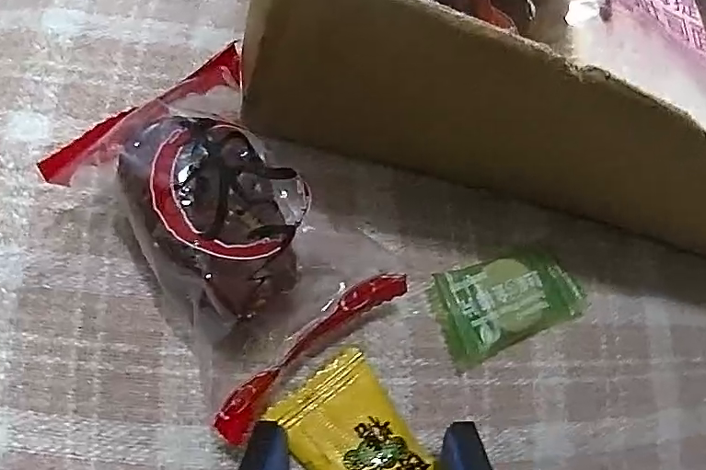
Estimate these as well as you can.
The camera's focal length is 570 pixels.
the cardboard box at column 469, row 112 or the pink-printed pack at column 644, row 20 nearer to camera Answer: the cardboard box
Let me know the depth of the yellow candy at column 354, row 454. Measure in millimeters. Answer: About 126 mm from the camera.
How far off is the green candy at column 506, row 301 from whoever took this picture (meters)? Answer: That's 0.15 m.
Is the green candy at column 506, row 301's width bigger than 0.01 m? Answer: Yep
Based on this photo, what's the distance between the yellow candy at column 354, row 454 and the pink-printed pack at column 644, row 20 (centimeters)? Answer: That's roughly 17 cm.
